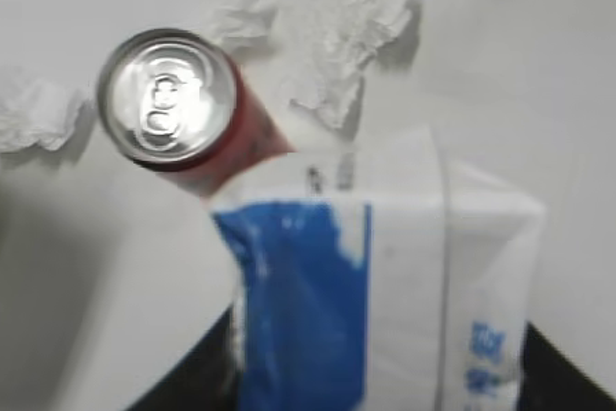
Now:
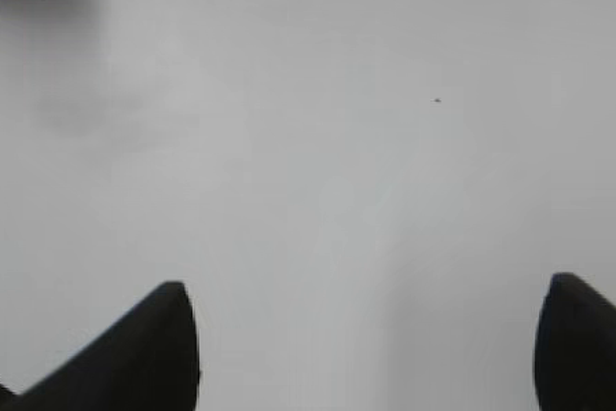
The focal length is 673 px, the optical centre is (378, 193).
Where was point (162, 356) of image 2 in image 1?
on the gripper
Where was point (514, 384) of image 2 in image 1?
out of view
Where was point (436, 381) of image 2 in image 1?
out of view
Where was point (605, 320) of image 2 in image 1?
on the gripper
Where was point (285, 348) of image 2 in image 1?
out of view
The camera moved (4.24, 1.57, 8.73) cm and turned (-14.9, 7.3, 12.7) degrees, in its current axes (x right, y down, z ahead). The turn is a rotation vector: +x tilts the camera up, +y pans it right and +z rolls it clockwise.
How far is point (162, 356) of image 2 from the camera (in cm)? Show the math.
In image 1: it moves with the camera, so can't triangulate
Depth ~ 10.3 cm
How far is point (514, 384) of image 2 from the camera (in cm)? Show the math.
In image 1: out of view, so can't triangulate
Depth ~ 29.7 cm
